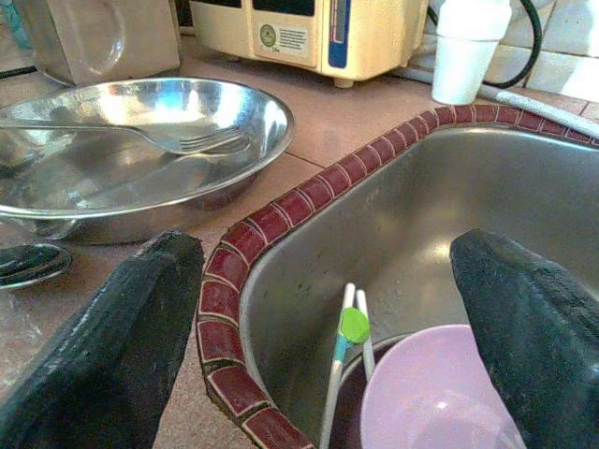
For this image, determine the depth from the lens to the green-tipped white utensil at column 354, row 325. About 28 centimetres from the camera.
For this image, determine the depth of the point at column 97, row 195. About 22 centimetres from the camera.
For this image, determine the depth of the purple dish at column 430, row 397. About 25 centimetres from the camera.
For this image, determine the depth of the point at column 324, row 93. About 35 centimetres from the camera.
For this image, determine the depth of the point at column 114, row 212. About 15 centimetres from the camera.
